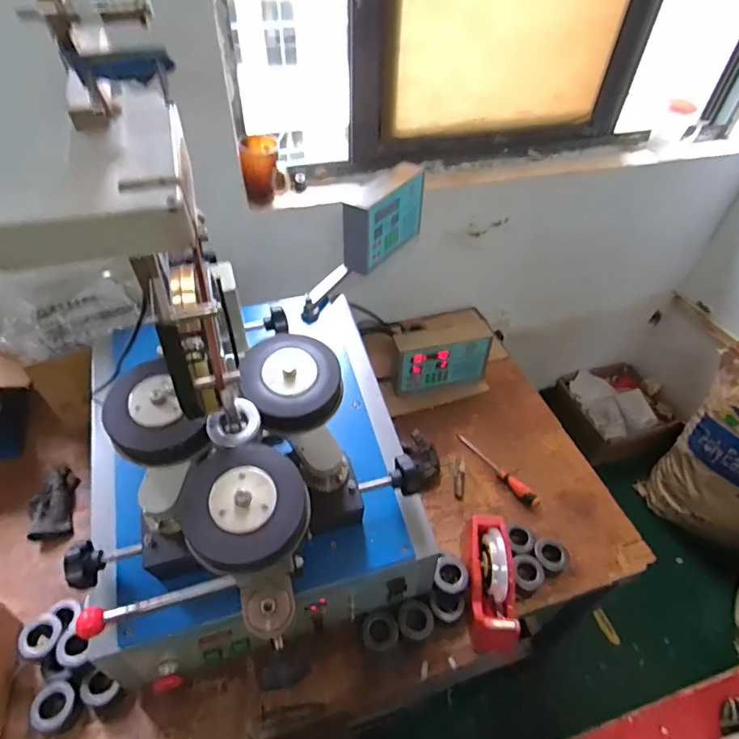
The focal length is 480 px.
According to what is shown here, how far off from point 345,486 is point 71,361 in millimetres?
633

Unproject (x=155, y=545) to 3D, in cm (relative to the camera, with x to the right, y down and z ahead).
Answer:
(-28.1, 23.1, 63.3)

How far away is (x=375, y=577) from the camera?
0.72 meters

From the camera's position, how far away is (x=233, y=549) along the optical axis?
500 mm

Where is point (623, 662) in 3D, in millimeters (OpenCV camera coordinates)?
(705, 813, 1335)

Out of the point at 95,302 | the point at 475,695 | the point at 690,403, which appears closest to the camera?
the point at 95,302

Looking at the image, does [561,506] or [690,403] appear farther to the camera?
[690,403]

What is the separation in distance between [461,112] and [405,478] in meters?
0.84

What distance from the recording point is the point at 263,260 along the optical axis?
1.06m

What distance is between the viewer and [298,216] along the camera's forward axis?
103.3cm

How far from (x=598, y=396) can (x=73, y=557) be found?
1626 mm

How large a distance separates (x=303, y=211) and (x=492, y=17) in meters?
0.53

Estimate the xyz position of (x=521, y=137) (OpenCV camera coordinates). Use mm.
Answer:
(373, -568, 1177)

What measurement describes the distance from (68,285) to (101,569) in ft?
1.88

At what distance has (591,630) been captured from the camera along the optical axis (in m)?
1.39

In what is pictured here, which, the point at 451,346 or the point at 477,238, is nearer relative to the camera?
the point at 451,346

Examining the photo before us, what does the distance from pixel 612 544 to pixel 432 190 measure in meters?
0.87

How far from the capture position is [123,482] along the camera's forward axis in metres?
0.73

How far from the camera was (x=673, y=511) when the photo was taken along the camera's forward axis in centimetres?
153.6

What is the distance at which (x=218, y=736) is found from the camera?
71.6 centimetres

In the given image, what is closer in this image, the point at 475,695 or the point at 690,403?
the point at 475,695

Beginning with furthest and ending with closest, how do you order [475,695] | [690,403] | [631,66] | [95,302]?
[690,403], [475,695], [631,66], [95,302]

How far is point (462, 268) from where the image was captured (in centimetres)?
127.1
